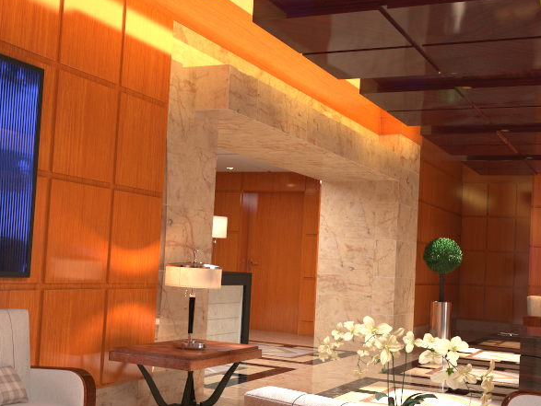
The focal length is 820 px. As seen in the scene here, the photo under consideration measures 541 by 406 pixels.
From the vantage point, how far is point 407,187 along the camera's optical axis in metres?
13.8

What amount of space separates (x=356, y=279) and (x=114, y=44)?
7812 millimetres

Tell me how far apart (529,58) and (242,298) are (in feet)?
20.6

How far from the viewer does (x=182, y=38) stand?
753cm

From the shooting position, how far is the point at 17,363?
4997 mm

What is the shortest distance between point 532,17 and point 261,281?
1019 centimetres

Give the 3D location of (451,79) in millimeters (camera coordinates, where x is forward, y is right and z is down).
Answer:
(8883, 1910, -1312)

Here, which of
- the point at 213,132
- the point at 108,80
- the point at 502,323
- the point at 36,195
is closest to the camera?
the point at 36,195

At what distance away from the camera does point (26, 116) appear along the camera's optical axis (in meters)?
5.43

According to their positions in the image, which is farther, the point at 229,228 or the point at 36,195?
the point at 229,228

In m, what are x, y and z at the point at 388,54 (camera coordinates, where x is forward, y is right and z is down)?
(7.58, 1.07, -1.35)

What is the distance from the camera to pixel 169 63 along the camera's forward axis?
724 centimetres

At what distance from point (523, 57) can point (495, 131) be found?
415cm

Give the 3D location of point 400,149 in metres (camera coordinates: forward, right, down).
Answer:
(13.29, 2.07, -0.85)

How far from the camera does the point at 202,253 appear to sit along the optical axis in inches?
314

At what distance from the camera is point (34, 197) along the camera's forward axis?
551 cm

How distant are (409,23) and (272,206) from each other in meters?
9.50

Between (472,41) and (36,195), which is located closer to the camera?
(36,195)

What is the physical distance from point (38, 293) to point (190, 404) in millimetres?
1810

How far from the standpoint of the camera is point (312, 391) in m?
8.62

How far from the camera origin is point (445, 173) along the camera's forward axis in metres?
18.1

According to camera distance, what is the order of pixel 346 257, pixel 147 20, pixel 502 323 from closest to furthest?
pixel 147 20 → pixel 346 257 → pixel 502 323

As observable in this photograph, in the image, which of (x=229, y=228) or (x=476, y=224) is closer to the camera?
(x=229, y=228)
